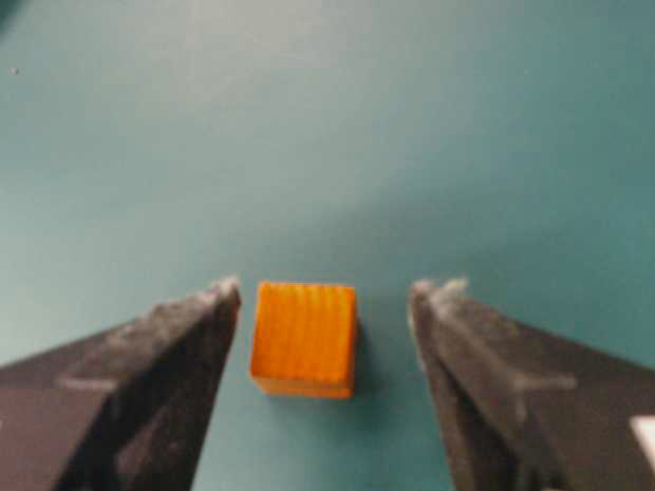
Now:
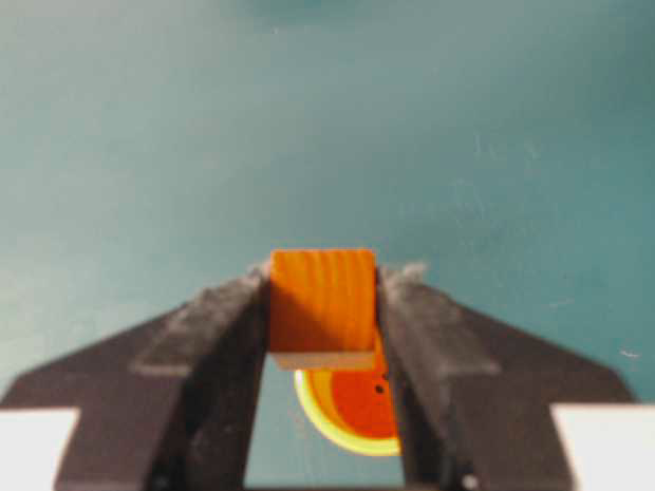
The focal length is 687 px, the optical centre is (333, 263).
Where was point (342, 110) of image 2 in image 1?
out of view
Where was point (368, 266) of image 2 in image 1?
moved
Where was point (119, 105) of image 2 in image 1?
out of view
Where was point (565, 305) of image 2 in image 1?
out of view
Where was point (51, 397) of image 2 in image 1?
on the gripper
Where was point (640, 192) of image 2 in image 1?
out of view
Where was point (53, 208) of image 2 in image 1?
out of view
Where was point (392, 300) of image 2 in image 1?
moved
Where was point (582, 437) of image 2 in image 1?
on the gripper
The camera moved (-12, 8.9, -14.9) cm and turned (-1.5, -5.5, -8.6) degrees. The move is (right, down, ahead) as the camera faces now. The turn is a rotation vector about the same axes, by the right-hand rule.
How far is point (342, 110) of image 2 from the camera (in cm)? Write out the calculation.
In image 1: out of view, so can't triangulate
Depth ≈ 31.7 cm
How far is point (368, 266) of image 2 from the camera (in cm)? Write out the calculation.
In image 1: it moved, so can't triangulate
Depth ≈ 14.2 cm
